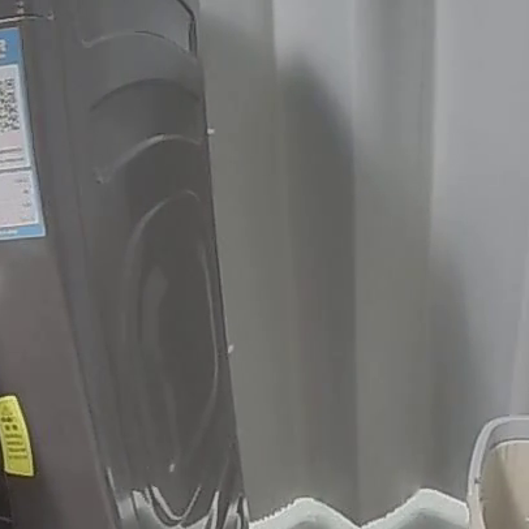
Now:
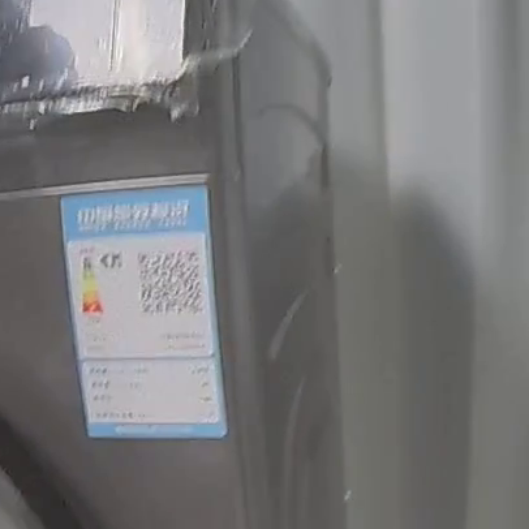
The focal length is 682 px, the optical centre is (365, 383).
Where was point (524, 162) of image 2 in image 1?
[403, 35]
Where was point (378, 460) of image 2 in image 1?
[272, 325]
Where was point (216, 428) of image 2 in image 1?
[37, 228]
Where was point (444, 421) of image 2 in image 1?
[332, 284]
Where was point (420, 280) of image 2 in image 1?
[305, 150]
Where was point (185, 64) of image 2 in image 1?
out of view
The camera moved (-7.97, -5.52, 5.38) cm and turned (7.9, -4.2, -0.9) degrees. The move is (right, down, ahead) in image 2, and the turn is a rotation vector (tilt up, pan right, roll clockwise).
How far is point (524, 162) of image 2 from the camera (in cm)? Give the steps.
Same point in image 1: (403, 35)
Lens distortion: too large to triangulate
Depth by eye ≈ 80.3 cm
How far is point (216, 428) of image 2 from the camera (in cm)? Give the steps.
Same point in image 1: (37, 228)
Lens distortion: too large to triangulate
Depth by eye ≈ 29.7 cm
